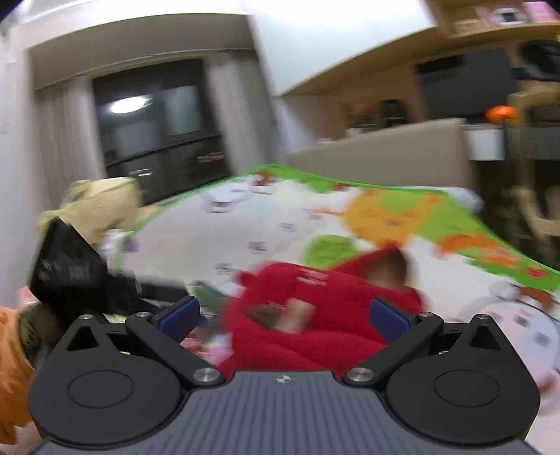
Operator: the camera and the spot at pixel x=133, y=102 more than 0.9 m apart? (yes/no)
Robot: yes
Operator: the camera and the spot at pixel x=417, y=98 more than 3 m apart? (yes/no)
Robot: no
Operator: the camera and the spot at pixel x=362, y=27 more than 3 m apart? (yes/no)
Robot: no
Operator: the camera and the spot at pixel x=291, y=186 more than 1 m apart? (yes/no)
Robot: no
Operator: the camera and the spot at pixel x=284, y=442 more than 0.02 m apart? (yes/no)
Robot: yes
